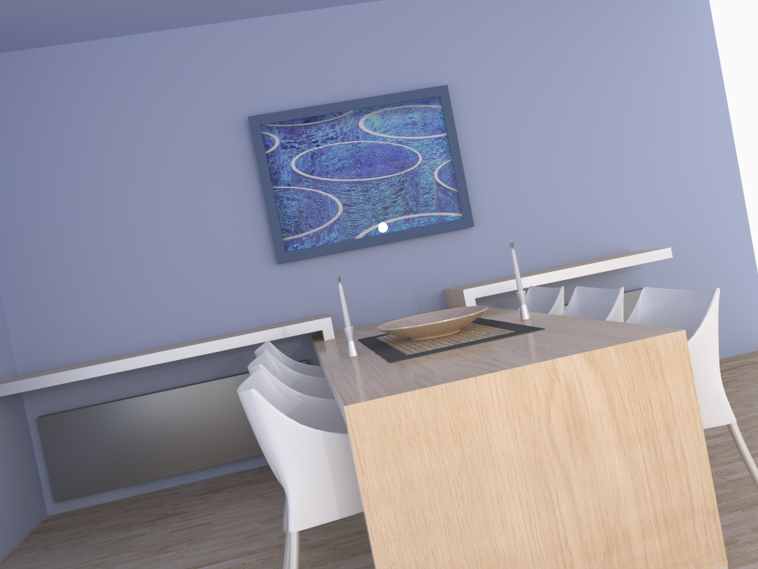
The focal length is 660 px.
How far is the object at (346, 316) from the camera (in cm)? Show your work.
Edge pixels: (339, 275), (352, 357)
Physical size ≈ 34.4 cm
Apparent size = √((352 - 339)² + (357 - 275)²) = 83 px
Distance from the camera = focal length × physical size / apparent size = 660 × 34.4 / 83 = 273.5 cm
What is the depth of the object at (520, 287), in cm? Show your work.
Edge pixels: (513, 242), (526, 320)
Physical size ≈ 33.9 cm
Apparent size = √((526 - 513)² + (320 - 242)²) = 79 px
Distance from the camera = focal length × physical size / apparent size = 660 × 33.9 / 79 = 283.2 cm
